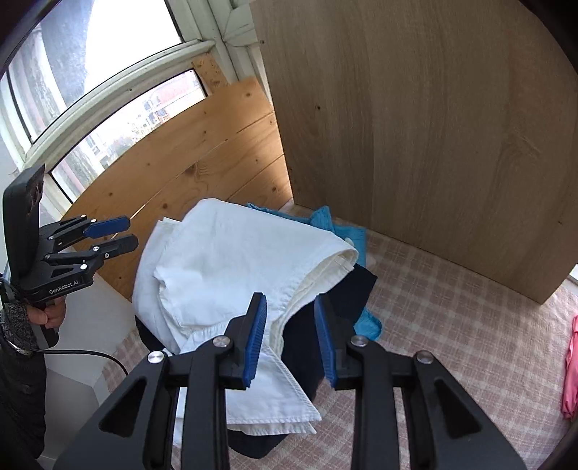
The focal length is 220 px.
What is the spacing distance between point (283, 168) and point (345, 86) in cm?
22.0

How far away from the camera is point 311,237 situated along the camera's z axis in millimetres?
192

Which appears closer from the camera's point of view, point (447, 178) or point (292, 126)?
point (447, 178)

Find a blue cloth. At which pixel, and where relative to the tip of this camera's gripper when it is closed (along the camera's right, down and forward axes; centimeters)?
(343, 228), offset (6.3, -5.1, 13.1)

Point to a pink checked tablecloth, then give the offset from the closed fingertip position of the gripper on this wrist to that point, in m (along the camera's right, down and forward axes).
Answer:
(452,325), offset (0.212, 0.075, 0.089)

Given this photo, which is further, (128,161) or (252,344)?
(128,161)

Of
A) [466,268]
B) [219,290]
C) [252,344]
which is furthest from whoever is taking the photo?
[466,268]

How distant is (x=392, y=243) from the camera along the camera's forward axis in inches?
12.72

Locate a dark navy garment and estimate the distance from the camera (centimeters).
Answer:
(347, 300), 19.4 centimeters

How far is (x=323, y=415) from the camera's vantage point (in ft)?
0.654

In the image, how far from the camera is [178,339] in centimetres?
17.3

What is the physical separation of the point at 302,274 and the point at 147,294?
181mm

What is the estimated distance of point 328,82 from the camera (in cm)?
22.3

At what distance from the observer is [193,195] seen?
0.318m

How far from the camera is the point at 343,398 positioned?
0.682 feet

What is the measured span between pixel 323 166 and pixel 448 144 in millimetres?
189

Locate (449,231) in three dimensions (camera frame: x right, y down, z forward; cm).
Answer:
(22.4, -1.3, 25.3)

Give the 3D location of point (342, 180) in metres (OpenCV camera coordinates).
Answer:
(0.079, -0.091, 0.321)

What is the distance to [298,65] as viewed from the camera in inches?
8.85

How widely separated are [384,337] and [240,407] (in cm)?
19.3
